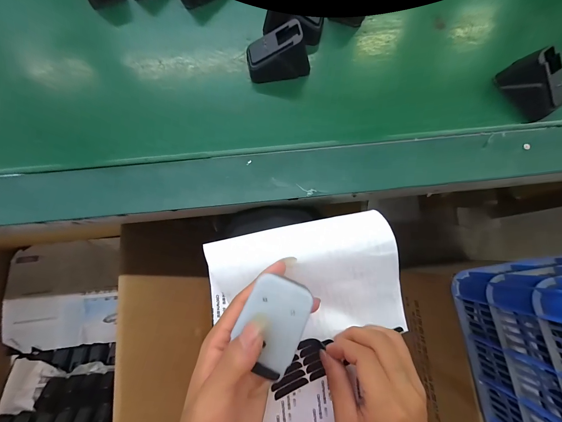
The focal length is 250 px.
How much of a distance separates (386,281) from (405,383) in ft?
0.29

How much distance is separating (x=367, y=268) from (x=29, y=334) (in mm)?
884

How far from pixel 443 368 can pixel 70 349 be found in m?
1.00

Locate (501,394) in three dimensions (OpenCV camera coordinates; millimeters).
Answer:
(423, 353, 479)

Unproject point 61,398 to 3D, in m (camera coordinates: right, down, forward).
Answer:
(-0.535, 0.455, 0.608)

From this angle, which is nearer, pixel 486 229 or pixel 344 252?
pixel 344 252

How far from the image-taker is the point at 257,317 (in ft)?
0.54

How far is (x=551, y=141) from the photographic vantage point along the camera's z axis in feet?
0.91

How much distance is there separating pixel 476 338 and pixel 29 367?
105.3cm

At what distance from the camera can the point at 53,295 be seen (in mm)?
687

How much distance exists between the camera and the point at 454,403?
0.65m

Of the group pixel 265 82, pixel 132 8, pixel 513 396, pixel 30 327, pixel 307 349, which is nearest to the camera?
pixel 307 349

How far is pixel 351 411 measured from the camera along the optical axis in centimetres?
21.4

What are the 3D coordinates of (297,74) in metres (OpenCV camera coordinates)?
(0.019, -0.157, 0.287)

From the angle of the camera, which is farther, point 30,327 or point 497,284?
point 30,327

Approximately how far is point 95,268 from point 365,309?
0.73 meters

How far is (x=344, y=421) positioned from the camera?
213 millimetres

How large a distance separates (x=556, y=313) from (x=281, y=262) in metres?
0.43

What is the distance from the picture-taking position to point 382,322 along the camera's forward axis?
0.894 ft

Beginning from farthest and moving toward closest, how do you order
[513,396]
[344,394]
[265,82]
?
[513,396], [265,82], [344,394]

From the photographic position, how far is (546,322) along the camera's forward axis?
0.37 meters

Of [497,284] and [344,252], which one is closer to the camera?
[344,252]

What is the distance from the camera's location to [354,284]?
24.9 cm
